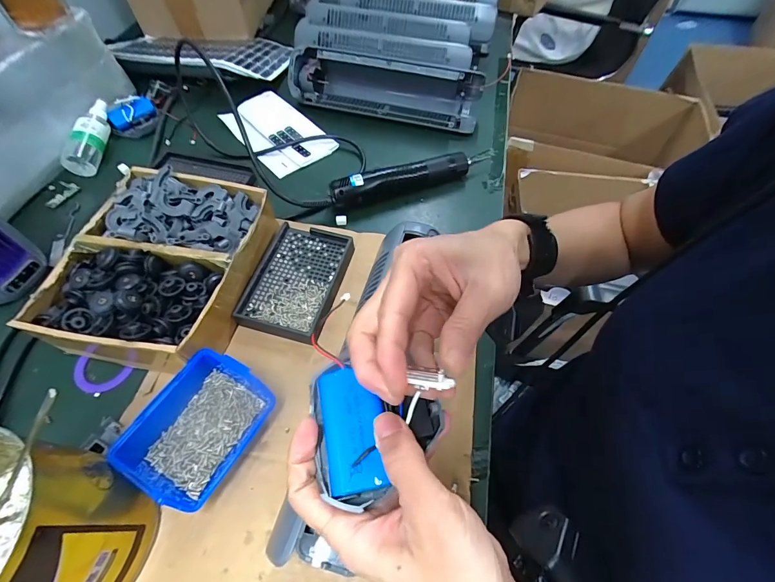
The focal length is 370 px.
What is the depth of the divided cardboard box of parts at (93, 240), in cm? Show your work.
Edge pixels: (187, 174), (109, 362)
Actual span ≈ 21.5 cm
Span in the image = √((187 − 109)² + (362 − 174)²) = 204 px
Depth = focal length × actual span / span in the image = 370 × 21.5 / 204 = 39.0 cm
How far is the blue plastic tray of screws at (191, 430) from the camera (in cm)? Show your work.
Edge pixels: (246, 365), (143, 491)
Actual span ≈ 14.2 cm
Span in the image = √((246 − 143)² + (491 − 365)²) = 163 px
Depth = focal length × actual span / span in the image = 370 × 14.2 / 163 = 32.2 cm
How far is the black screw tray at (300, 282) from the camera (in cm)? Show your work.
Edge pixels: (322, 230), (270, 334)
Actual span ≈ 13.4 cm
Span in the image = √((322 − 270)² + (334 − 230)²) = 116 px
Depth = focal length × actual span / span in the image = 370 × 13.4 / 116 = 42.7 cm
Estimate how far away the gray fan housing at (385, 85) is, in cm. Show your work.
Edge pixels: (287, 75), (476, 101)
Actual span ≈ 31.2 cm
Span in the image = √((476 − 287)² + (101 − 75)²) = 191 px
Depth = focal length × actual span / span in the image = 370 × 31.2 / 191 = 60.4 cm
